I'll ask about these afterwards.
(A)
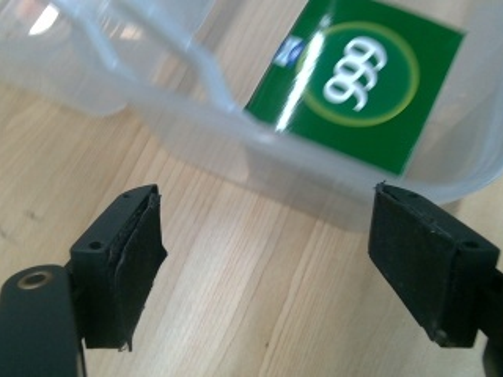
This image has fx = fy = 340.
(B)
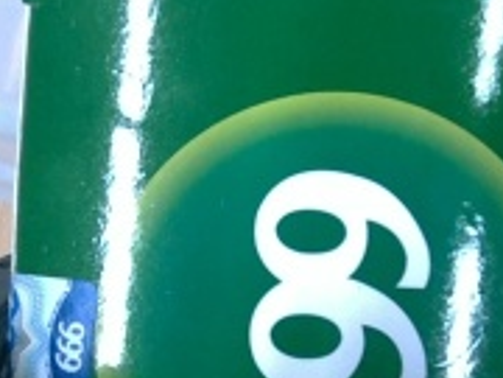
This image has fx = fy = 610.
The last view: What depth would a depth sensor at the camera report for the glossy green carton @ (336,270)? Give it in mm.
72
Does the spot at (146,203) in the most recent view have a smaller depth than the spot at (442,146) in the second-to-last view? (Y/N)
Y
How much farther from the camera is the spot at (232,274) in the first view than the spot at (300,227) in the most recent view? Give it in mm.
142
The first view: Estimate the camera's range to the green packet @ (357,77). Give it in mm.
181
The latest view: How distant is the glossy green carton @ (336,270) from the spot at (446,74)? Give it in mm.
27
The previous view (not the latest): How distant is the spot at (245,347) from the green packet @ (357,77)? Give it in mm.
164
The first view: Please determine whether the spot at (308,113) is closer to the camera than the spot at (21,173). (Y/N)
Y
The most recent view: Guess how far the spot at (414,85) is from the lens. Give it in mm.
74
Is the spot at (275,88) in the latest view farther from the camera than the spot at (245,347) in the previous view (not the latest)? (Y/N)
N
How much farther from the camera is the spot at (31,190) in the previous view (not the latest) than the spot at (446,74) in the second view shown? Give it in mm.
164
